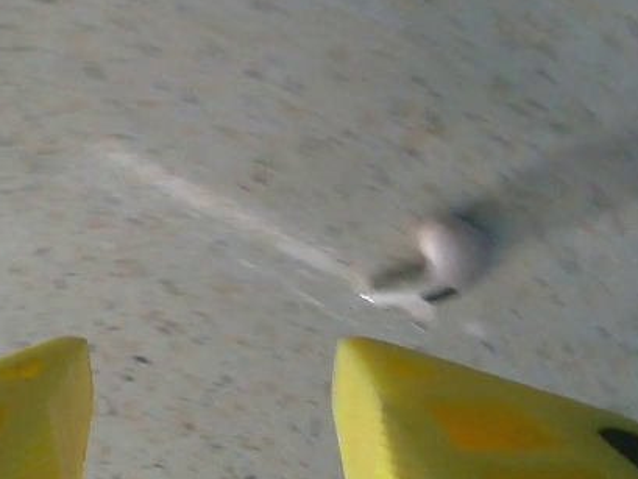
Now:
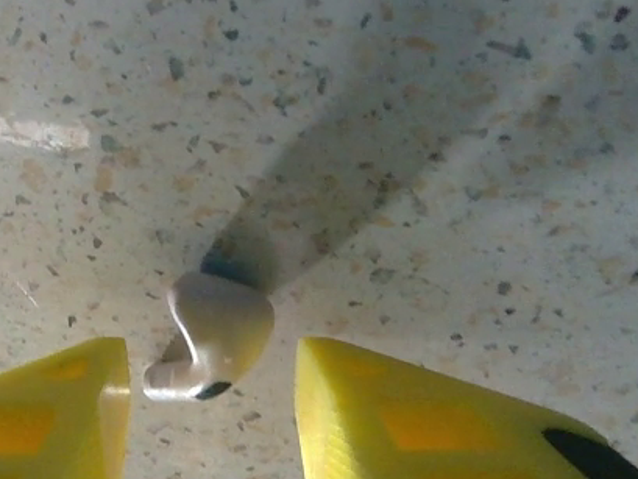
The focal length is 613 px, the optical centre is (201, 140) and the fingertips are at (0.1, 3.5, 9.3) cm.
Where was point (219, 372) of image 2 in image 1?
[448, 282]
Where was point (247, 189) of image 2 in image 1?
[507, 175]
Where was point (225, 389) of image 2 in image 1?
[453, 293]
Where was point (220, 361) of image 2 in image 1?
[450, 275]
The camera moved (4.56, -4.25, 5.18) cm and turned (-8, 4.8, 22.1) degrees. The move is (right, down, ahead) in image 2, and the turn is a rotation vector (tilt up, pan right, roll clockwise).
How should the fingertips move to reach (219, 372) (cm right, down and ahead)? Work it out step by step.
In image 1: (448, 282)
Lens distortion: small
Corrected for the turn = (448, 282) rotated by (8, -4.8, -22.1) degrees = (406, 105)
Shift in y = 105 - 372 = -267 px
Pixels from centre = 105 - 140 = -35 px
Depth = (focal length * move down - pixels from centre * move ahead) / shift = (613 * (-4.25) - (-35) * 5.18) / (-267) = (-2605.25 - (-181.3)) / (-267) = -2423.95 / (-267) = 9.1 cm
Right of the camera = (x - centre x) * depth / focal length = (219 - 201) * 9.1 / 613 = 0.3 cm
Down from the camera = (y - centre y) * depth / focal length = (372 - 140) * 9.1 / 613 = 3.4 cm
From the fingertips = (right, down, depth) - fingertips = (0.3, 3.4, 9.1) - (0.1, 3.5, 9.3) = (0.2, -0.1, -0.2) cm
Between the fingers? yes
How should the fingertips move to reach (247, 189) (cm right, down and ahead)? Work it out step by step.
In image 1: (507, 175)
Lens distortion: small
Corrected for the turn = (507, 175) rotated by (8, -4.8, -22.1) degrees = (425, -14)
Shift in y = -14 - 189 = -203 px
Pixels from centre = -14 - 140 = -154 px
Depth = (focal length * move down - pixels from centre * move ahead) / shift = (613 * (-4.25) - (-154) * 5.18) / (-203) = (-2605.25 - (-797.72)) / (-203) = -1807.53 / (-203) = 8.9 cm
Right of the camera = (x - centre x) * depth / focal length = (247 - 201) * 8.9 / 613 = 0.7 cm
Down from the camera = (y - centre y) * depth / focal length = (189 - 140) * 8.9 / 613 = 0.7 cm
From the fingertips = (right, down, depth) - fingertips = (0.7, 0.7, 8.9) - (0.1, 3.5, 9.3) = (0.6, -2.8, -0.4) cm
Between the fingers? no
